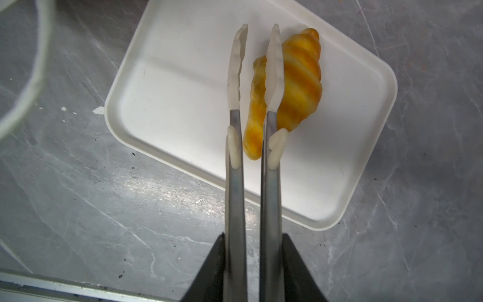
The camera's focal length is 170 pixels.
> With the white tray @ column 170, row 78 as the reference, is the croissant @ column 292, row 86 to its left or right in the image?
Right
> Would a 30 cm forward shift leave the gripper's fingertips short of the white tray @ column 170, row 78?
No
